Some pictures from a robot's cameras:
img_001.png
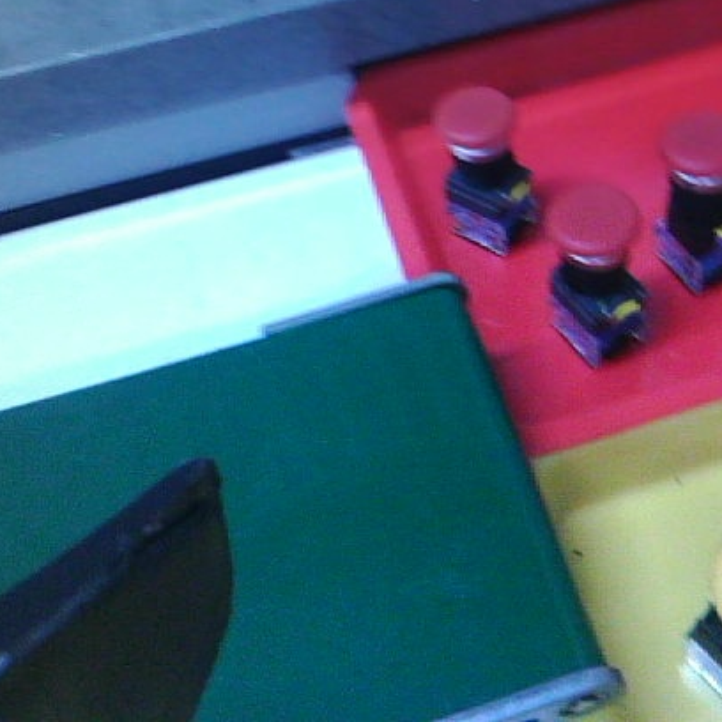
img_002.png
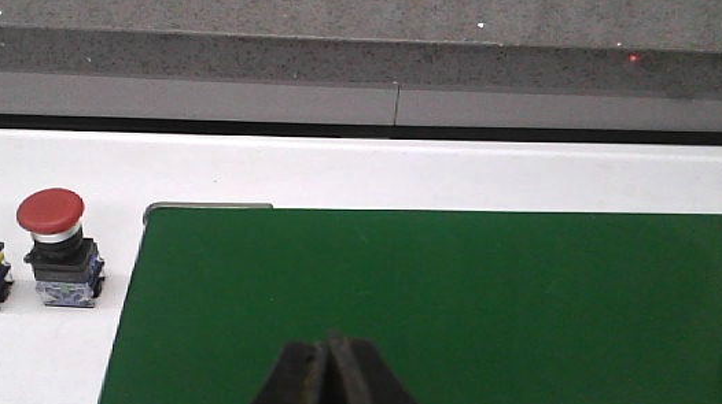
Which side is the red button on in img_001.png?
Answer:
Right
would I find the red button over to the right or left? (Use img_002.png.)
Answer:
Left
